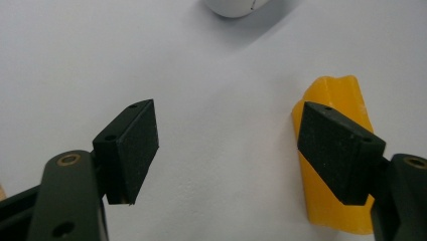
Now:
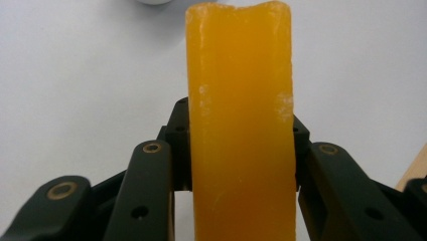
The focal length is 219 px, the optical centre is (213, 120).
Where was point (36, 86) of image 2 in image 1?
[128, 65]
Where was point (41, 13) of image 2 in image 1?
[143, 16]
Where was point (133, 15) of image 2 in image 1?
[211, 24]
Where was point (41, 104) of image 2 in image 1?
[129, 79]
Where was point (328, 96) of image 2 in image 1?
[377, 105]
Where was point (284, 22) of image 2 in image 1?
moved
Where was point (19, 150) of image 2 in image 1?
[105, 110]
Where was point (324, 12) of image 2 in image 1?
[372, 38]
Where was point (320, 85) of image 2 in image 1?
[369, 95]
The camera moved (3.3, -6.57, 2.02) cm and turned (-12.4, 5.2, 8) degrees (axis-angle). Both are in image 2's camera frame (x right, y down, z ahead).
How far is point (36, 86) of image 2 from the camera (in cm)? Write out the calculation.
Match in image 1: (128, 65)
Lens distortion: small
Without the rotation = (128, 65) rotated by (12.4, -5.2, -8) degrees = (85, 23)
Shift in y = 23 - 86 = -63 px
Pixels from centre = 23 - 120 = -97 px
Depth = (focal length * move down - pixels from centre * move ahead) / shift = (219 * (-6.57) - (-97) * 2.02) / (-63) = (-1438.83 - (-195.94)) / (-63) = -1242.89 / (-63) = 19.7 cm
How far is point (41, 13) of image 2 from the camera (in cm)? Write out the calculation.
Match in image 1: (143, 16)
Lens distortion: small
Without the rotation = (143, 16) rotated by (12.4, -5.2, -8) degrees = (88, -41)
Shift in y = -41 - 13 = -54 px
Pixels from centre = -41 - 120 = -161 px
Depth = (focal length * move down - pixels from centre * move ahead) / shift = (219 * (-6.57) - (-161) * 2.02) / (-54) = (-1438.83 - (-325.22)) / (-54) = -1113.61 / (-54) = 20.6 cm
